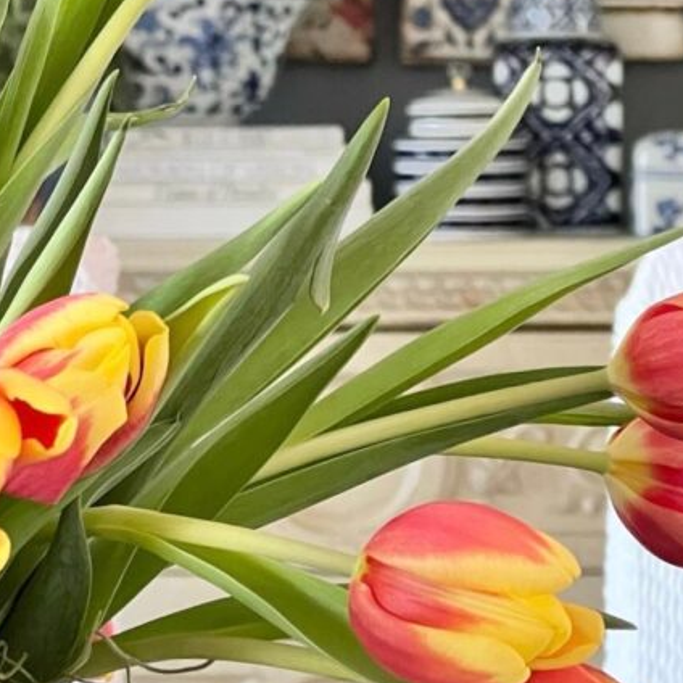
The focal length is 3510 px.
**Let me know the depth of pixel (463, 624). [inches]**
62.0 in

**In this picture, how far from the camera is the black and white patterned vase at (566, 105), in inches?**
147.1 in

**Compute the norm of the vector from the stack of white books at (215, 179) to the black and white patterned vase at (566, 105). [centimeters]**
41.4 cm

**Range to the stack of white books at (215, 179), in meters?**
3.582 m

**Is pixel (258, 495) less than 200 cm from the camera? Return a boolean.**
true

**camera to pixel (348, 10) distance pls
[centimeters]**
389.6 cm

